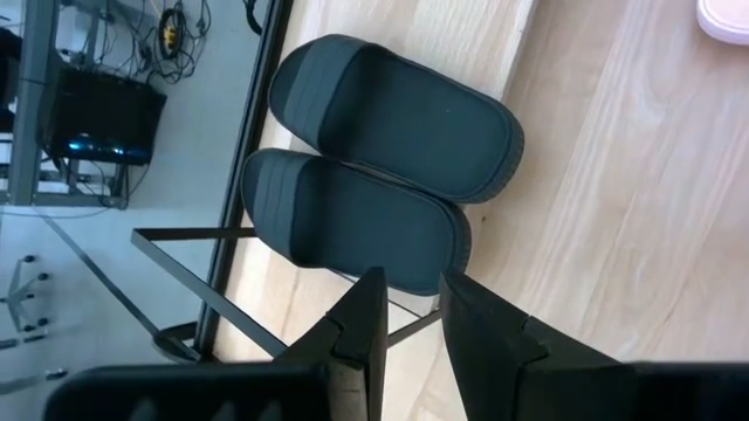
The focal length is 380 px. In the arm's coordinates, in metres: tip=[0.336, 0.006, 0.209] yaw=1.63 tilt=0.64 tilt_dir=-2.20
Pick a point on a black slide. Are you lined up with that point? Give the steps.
Black slide: at (346, 222)
Where the gripper would land if lowered straight down: (531, 248)
Error right in the image ~ -0.130 m
Error up in the image ~ 0.021 m
Image right, in the arm's axes = (cos(yaw), sin(yaw)) = (cos(1.63), sin(1.63)) = (-0.059, 0.998)
Image up, in the arm's axes = (-sin(yaw), cos(yaw)) = (-0.998, -0.059)
Move = error right * image right + error up * image up = -0.130 * (-0.059, 0.998) + 0.021 * (-0.998, -0.059) = (-0.013, -0.131) m
Goal = tip + move = (0.336, 0.006) + (-0.013, -0.131) = (0.323, -0.125) m
Distance to move = sqrt((-0.013)**2 + (-0.131)**2) = 0.132 m
Lined up (within 0.02 m)? 0.132 >= 0.02, so no
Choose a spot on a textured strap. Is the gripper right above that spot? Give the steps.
Textured strap: at (331, 52)
Where the gripper would land if lowered straight down: (531, 248)
Error right in the image ~ -0.125 m
Error up in the image ~ 0.150 m
Image right, in the arm's axes = (cos(yaw), sin(yaw)) = (cos(1.63), sin(1.63)) = (-0.059, 0.998)
Image up, in the arm's axes = (-sin(yaw), cos(yaw)) = (-0.998, -0.059)
Move = error right * image right + error up * image up = -0.125 * (-0.059, 0.998) + 0.150 * (-0.998, -0.059) = (-0.142, -0.134) m
Goal = tip + move = (0.336, 0.006) + (-0.142, -0.134) = (0.194, -0.128) m
Distance to move = sqrt((-0.142)**2 + (-0.134)**2) = 0.195 m
Lined up (within 0.02 m)? 0.195 >= 0.02, so no
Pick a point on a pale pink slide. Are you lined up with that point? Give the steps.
Pale pink slide: at (729, 33)
Where the gripper would land if lowered straight down: (531, 248)
Error right in the image ~ 0.117 m
Error up in the image ~ 0.130 m
Image right, in the arm's axes = (cos(yaw), sin(yaw)) = (cos(1.63), sin(1.63)) = (-0.059, 0.998)
Image up, in the arm's axes = (-sin(yaw), cos(yaw)) = (-0.998, -0.059)
Move = error right * image right + error up * image up = 0.117 * (-0.059, 0.998) + 0.130 * (-0.998, -0.059) = (-0.137, 0.109) m
Goal = tip + move = (0.336, 0.006) + (-0.137, 0.109) = (0.199, 0.115) m
Distance to move = sqrt((-0.137)**2 + 0.109**2) = 0.175 m
Lined up (within 0.02 m)? 0.175 >= 0.02, so no
